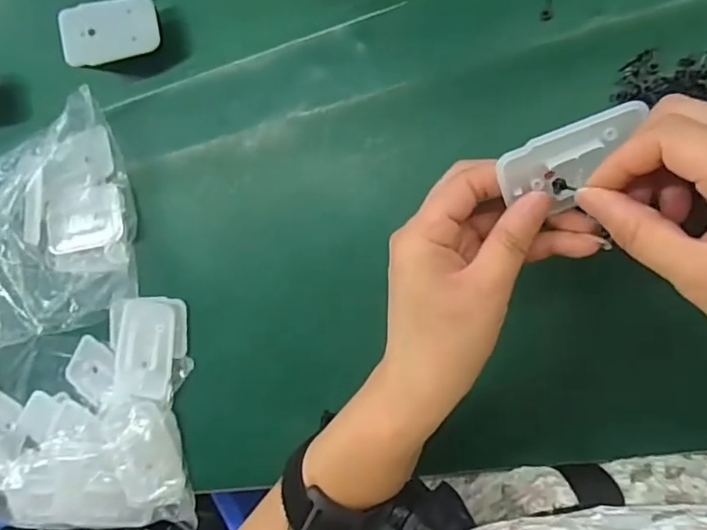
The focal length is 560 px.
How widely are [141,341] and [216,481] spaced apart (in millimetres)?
117

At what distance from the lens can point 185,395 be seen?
0.422m

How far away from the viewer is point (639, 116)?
0.230 meters

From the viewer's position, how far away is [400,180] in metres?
0.361

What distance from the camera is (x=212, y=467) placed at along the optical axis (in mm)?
425

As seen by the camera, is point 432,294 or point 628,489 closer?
point 432,294

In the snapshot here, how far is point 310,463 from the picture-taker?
0.959ft

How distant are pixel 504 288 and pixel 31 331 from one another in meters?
0.398

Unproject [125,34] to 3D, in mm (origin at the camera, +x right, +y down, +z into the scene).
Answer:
(-160, -162, 390)

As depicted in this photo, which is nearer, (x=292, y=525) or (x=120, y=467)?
(x=292, y=525)

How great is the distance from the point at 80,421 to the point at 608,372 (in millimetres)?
368

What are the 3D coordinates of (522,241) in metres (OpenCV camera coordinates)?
(0.076, -0.011, 0.247)

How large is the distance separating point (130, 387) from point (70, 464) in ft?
0.239

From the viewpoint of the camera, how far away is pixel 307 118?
36.8 cm

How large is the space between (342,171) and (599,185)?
0.597 ft

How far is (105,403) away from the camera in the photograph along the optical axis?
0.426 metres

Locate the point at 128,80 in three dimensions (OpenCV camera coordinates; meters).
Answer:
(-0.173, -0.143, 0.431)

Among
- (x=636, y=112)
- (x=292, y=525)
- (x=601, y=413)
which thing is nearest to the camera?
(x=636, y=112)

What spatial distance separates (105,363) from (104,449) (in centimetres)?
6.8

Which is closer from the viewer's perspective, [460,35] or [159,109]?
[460,35]

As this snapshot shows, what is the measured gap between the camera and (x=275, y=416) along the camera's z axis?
418 mm

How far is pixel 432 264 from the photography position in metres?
0.239

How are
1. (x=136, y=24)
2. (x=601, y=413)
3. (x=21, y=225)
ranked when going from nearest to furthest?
(x=601, y=413) → (x=136, y=24) → (x=21, y=225)
